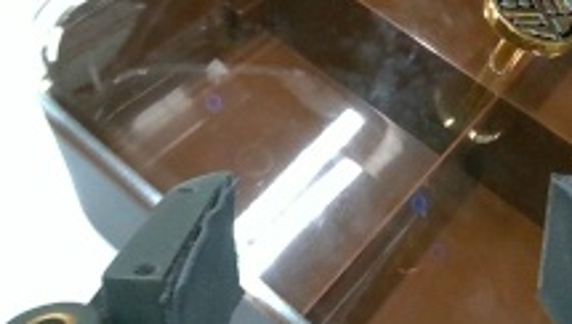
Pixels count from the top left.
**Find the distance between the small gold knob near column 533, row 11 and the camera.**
about 19.0 cm

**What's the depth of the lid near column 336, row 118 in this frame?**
about 26.3 cm

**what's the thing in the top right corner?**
a gold patterned knob

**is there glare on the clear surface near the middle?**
Yes, there are bright white reflections on it.

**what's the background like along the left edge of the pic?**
It's a plain, bright white background.

